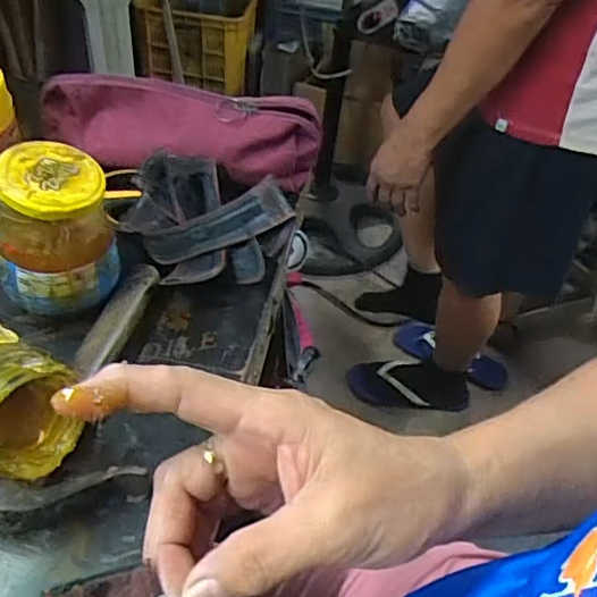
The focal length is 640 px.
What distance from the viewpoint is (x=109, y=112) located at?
0.526 m

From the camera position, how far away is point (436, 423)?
129.9cm

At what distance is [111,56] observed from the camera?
5.515ft

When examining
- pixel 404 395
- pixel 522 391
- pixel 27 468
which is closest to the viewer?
pixel 27 468

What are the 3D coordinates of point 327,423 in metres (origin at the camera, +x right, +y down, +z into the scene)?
(0.011, 0.047, 0.242)

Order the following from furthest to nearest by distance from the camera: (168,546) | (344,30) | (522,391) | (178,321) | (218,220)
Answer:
1. (344,30)
2. (522,391)
3. (218,220)
4. (178,321)
5. (168,546)

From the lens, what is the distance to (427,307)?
4.274 feet

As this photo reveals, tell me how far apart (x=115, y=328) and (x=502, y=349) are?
3.997 ft

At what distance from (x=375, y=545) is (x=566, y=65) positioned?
2.171 feet

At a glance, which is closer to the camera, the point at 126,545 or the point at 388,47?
the point at 126,545

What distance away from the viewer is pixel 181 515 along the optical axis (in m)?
0.243

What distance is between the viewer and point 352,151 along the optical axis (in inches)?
74.79

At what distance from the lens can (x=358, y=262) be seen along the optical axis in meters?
1.620

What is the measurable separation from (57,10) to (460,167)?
1.244m

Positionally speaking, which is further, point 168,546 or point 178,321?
point 178,321

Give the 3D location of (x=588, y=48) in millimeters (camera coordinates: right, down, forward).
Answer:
(315, -272, 696)

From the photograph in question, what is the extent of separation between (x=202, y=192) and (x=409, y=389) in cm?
91.1

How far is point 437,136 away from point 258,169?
363 mm

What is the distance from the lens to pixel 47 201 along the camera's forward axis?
352 mm

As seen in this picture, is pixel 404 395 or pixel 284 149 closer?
pixel 284 149

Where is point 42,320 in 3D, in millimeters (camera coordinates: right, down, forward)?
(-165, 14, 412)

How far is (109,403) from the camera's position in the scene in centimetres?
23.0

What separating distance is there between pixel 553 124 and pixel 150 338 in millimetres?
581
